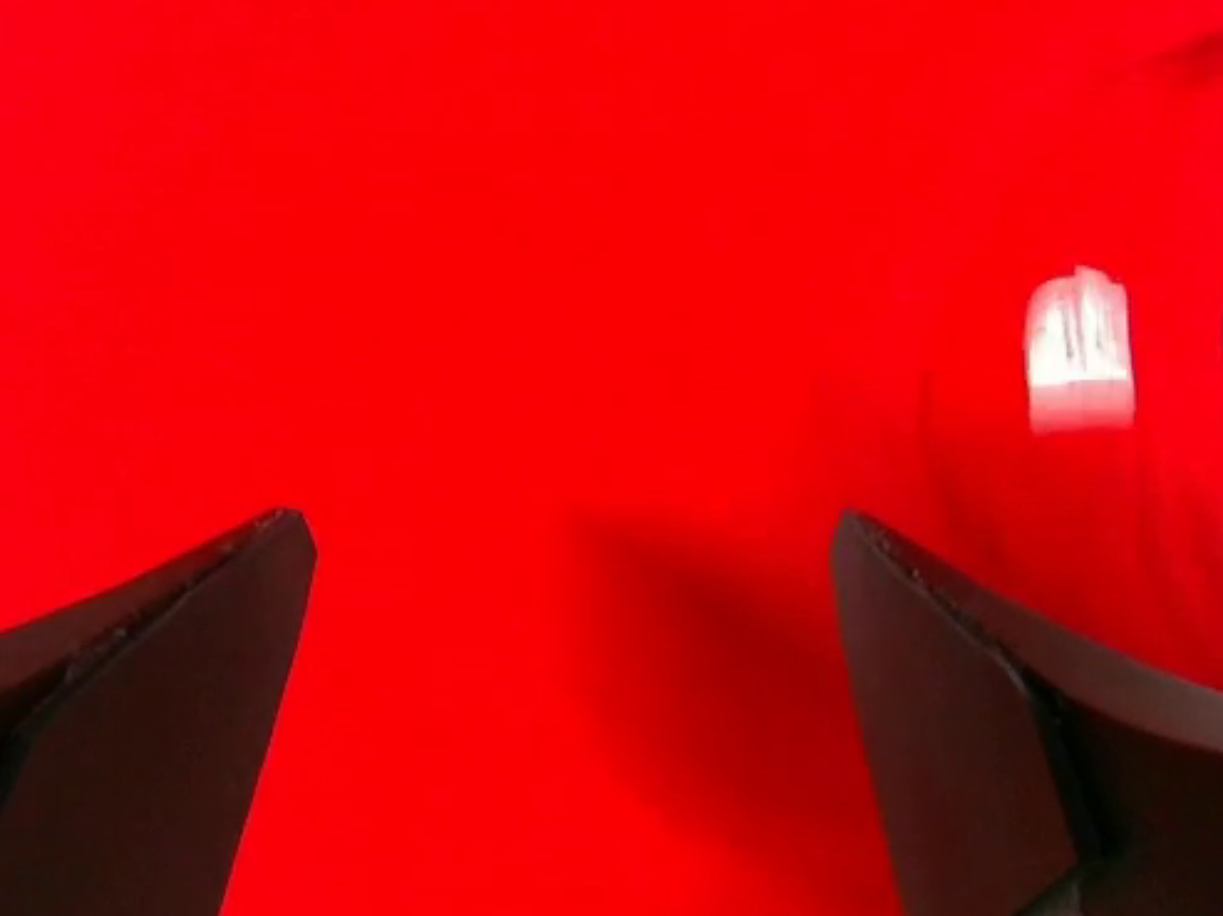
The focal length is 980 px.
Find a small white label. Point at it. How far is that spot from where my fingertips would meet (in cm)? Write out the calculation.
Where the fingertips would meet: at (569, 532), depth ~ 14.9 cm
Small white label: at (1075, 333), depth ~ 24.0 cm
Ahead = object depth - fingertip depth = 24.0 - 14.9 = 9.1 cm
Right of the fingertips ~ 12.2 cm
Down from the fingertips ~ -3.9 cm
Straight-line distance = sqrt(ahead**2 + right**2 + down**2) = sqrt(9.1**2 + 12.2**2 + (-3.9)**2) = 15.7 cm
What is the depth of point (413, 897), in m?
0.31
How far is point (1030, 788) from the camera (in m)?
0.08
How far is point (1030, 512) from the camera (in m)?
0.24
